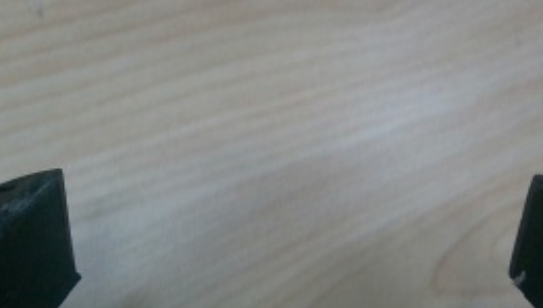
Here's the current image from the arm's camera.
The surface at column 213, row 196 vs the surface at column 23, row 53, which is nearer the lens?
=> The surface at column 213, row 196
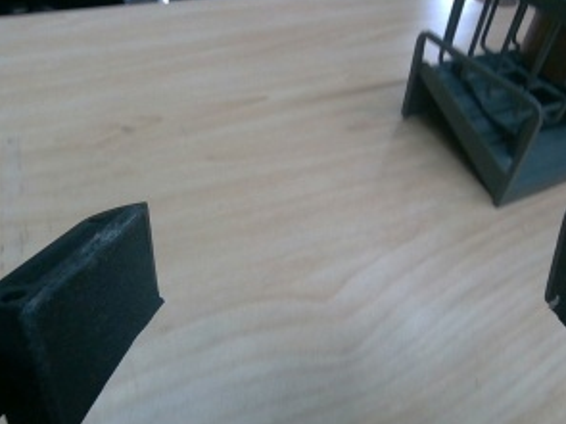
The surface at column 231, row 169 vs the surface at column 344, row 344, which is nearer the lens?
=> The surface at column 344, row 344
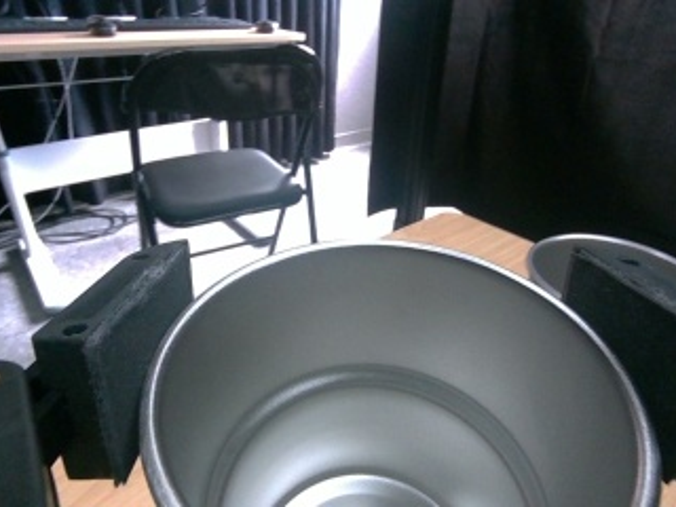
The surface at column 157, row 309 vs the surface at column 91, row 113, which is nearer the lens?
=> The surface at column 157, row 309
